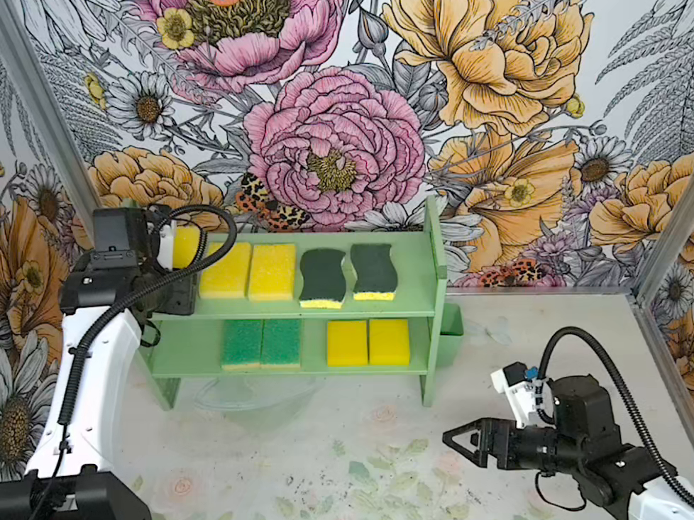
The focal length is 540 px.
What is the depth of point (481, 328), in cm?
118.1
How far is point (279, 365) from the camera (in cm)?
93.8
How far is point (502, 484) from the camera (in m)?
0.944
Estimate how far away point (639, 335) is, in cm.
118.2
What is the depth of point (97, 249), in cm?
61.1
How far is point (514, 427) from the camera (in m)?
0.724
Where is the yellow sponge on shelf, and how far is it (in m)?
(389, 339), 0.962 m
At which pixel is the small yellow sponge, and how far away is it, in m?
(346, 339), 0.960 m
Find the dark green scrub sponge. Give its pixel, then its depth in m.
(376, 281), 0.846 m
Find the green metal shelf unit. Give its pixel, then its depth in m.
(275, 306), 0.834 m
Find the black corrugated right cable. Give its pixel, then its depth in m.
(546, 372), 0.737 m
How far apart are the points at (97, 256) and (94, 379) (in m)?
0.181
